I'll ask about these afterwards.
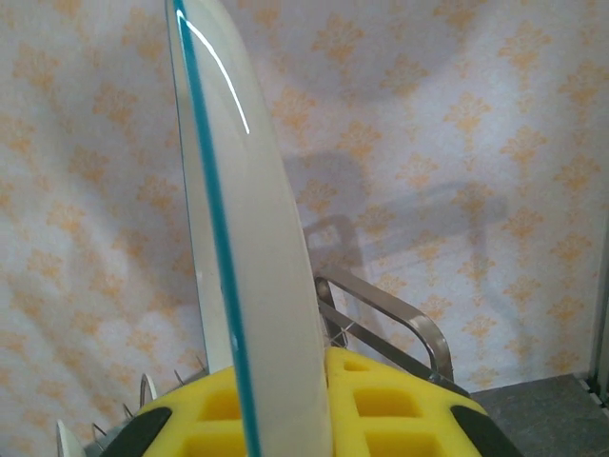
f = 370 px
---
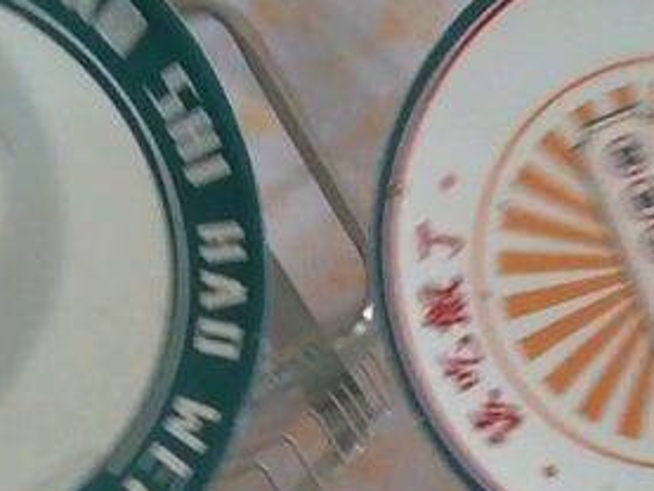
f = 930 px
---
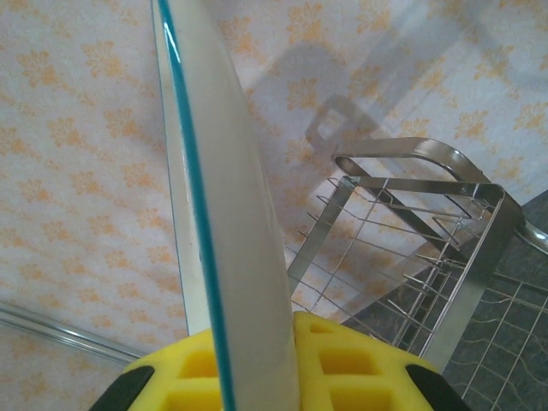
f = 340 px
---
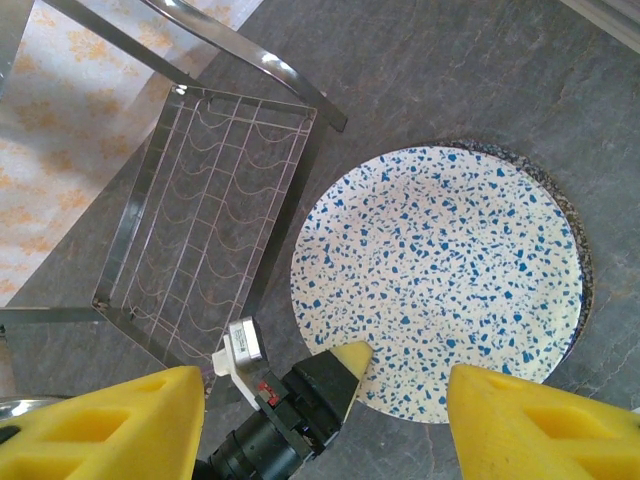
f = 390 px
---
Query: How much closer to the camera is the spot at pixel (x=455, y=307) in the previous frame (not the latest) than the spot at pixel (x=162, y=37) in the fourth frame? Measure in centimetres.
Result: 33.1cm
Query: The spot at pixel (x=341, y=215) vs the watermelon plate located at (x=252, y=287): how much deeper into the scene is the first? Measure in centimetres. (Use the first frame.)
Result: 48.9cm
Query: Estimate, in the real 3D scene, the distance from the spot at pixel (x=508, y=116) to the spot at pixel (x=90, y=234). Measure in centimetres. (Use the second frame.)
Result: 11.7cm
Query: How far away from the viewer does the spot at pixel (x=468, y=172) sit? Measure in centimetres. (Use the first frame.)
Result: 51.0cm
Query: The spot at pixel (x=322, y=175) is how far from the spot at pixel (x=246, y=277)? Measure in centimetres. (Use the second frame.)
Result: 28.8cm
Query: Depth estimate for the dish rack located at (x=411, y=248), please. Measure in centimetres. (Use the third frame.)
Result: 69.5cm
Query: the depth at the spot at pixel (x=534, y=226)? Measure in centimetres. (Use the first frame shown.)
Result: 54.8cm
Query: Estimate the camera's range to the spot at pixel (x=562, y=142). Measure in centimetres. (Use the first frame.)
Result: 49.1cm
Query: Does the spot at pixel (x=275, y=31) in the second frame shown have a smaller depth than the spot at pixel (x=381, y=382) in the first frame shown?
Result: no
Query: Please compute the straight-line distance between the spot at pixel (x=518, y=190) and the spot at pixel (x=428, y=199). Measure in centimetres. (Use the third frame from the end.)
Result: 2.5cm
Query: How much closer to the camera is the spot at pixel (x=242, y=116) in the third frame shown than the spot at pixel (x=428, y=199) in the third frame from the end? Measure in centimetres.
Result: 20.1cm
